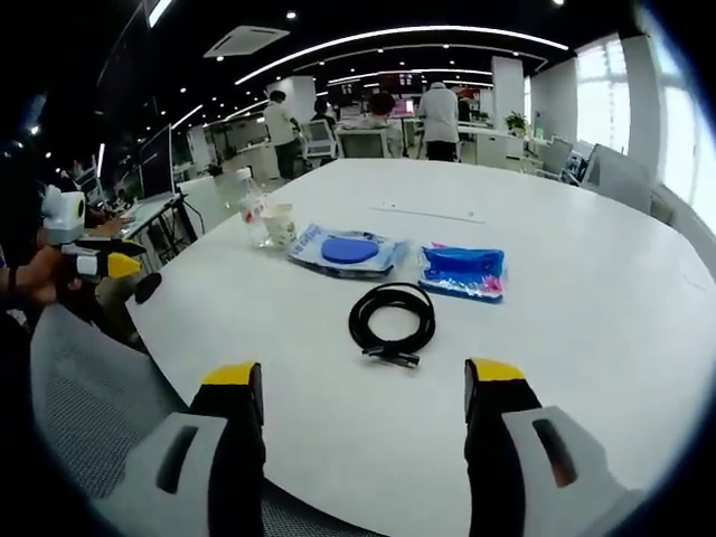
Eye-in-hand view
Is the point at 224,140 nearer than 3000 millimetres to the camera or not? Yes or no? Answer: no
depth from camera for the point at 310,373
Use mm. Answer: 244
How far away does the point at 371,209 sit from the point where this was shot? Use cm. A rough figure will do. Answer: 58
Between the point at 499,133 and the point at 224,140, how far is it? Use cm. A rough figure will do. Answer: 605
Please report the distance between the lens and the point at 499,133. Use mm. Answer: 2283
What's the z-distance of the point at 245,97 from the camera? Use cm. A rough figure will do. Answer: 447
